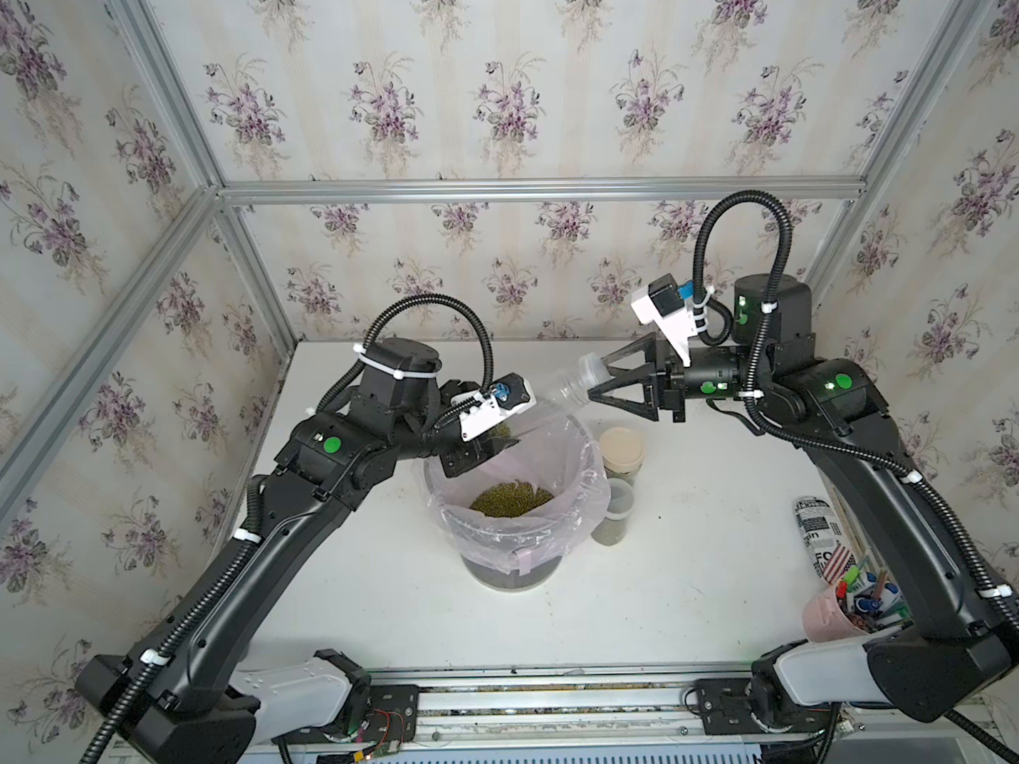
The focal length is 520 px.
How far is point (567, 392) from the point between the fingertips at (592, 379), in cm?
3.8
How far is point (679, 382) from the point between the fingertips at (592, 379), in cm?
11.1
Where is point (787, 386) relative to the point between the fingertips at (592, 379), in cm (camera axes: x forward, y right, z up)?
-12.6, 16.4, -1.0
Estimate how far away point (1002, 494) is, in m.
0.741
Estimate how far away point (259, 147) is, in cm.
91.9
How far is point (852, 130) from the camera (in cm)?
92.2
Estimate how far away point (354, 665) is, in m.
0.680
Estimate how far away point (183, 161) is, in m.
0.879
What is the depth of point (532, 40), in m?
0.823
